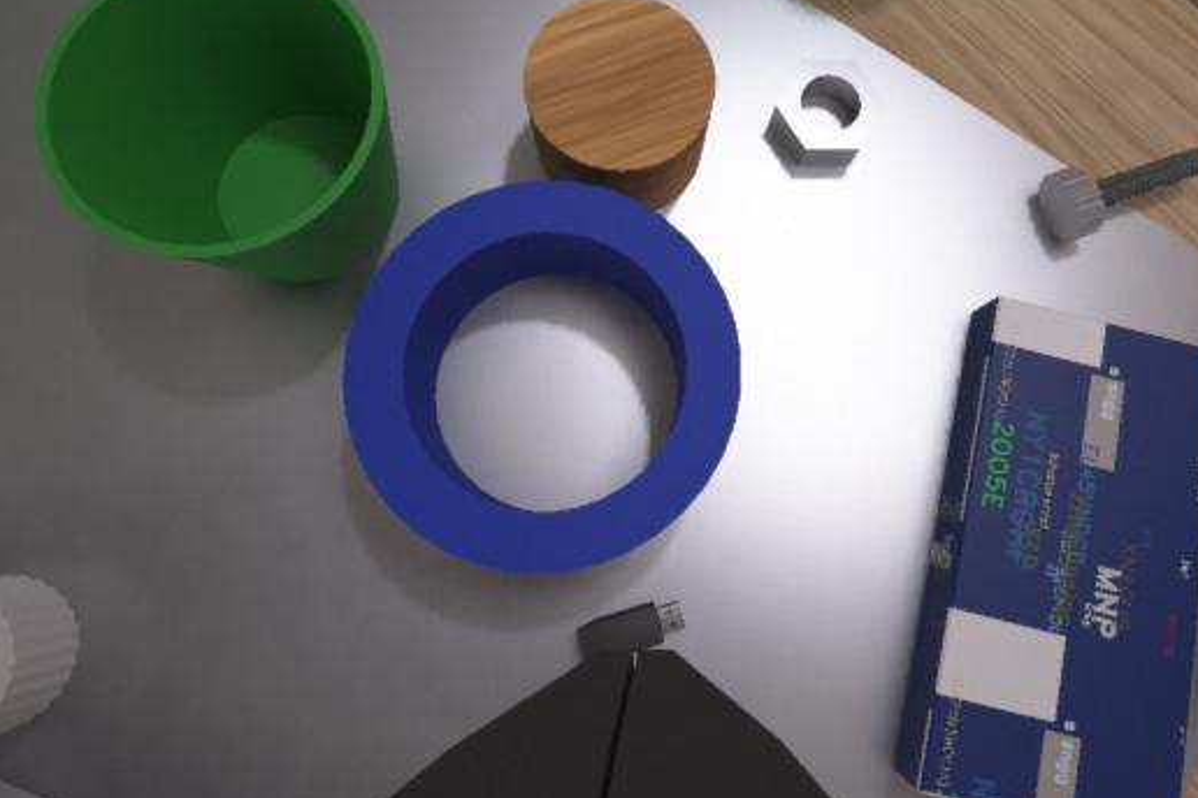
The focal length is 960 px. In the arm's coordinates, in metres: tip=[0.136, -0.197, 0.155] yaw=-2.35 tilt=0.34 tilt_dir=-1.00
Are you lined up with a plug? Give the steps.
Plug: at (630, 629)
Going straight down, the gripper lands at: (628, 596)
Gap right in the picture ~ 0.001 m
Gap up in the picture ~ -0.008 m
Picture right, in the arm's axes = (cos(yaw), sin(yaw)) = (cos(-2.35), sin(-2.35)) = (-0.703, -0.711)
Picture up, in the arm's axes = (-sin(yaw), cos(yaw)) = (0.711, -0.703)
Move = gap right * picture right + gap up * picture up = 0.001 * (-0.703, -0.711) + (-0.008) * (0.711, -0.703) = (-0.006, 0.005) m
Goal = tip + move = (0.136, -0.197) + (-0.006, 0.005) = (0.130, -0.192) m
Length of the move = sqrt((-0.006)**2 + 0.005**2) = 0.008 m
Lined up (within 0.02 m)? 0.008 < 0.02, so yes
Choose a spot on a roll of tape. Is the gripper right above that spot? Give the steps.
Roll of tape: at (472, 272)
Going straight down, the gripper lands at: (628, 596)
Gap right in the picture ~ -0.045 m
Gap up in the picture ~ 0.094 m
Picture right, in the arm's axes = (cos(yaw), sin(yaw)) = (cos(-2.35), sin(-2.35)) = (-0.703, -0.711)
Picture up, in the arm's axes = (-sin(yaw), cos(yaw)) = (0.711, -0.703)
Move = gap right * picture right + gap up * picture up = -0.045 * (-0.703, -0.711) + 0.094 * (0.711, -0.703) = (0.098, -0.034) m
Goal = tip + move = (0.136, -0.197) + (0.098, -0.034) = (0.234, -0.231) m
Length of the move = sqrt(0.098**2 + (-0.034)**2) = 0.104 m
Lined up (within 0.02 m)? 0.104 >= 0.02, so no
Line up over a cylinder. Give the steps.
Cylinder: at (621, 96)
Going straight down, the gripper lands at: (628, 596)
Gap right in the picture ~ -0.001 m
Gap up in the picture ~ 0.144 m
Picture right, in the arm's axes = (cos(yaw), sin(yaw)) = (cos(-2.35), sin(-2.35)) = (-0.703, -0.711)
Picture up, in the arm's axes = (-sin(yaw), cos(yaw)) = (0.711, -0.703)
Move = gap right * picture right + gap up * picture up = -0.001 * (-0.703, -0.711) + 0.144 * (0.711, -0.703) = (0.103, -0.101) m
Goal = tip + move = (0.136, -0.197) + (0.103, -0.101) = (0.239, -0.298) m
Length of the move = sqrt(0.103**2 + (-0.101)**2) = 0.144 m
Lined up before moving (within 0.02 m)? 0.144 >= 0.02, so no
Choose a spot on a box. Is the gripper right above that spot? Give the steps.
Box: at (1064, 574)
Going straight down, the gripper lands at: (628, 596)
Gap right in the picture ~ 0.125 m
Gap up in the picture ~ 0.004 m
Picture right, in the arm's axes = (cos(yaw), sin(yaw)) = (cos(-2.35), sin(-2.35)) = (-0.703, -0.711)
Picture up, in the arm's axes = (-sin(yaw), cos(yaw)) = (0.711, -0.703)
Move = gap right * picture right + gap up * picture up = 0.125 * (-0.703, -0.711) + 0.004 * (0.711, -0.703) = (-0.085, -0.092) m
Goal = tip + move = (0.136, -0.197) + (-0.085, -0.092) = (0.051, -0.289) m
Length of the move = sqrt((-0.085)**2 + (-0.092)**2) = 0.125 m
Lined up (within 0.02 m)? 0.125 >= 0.02, so no
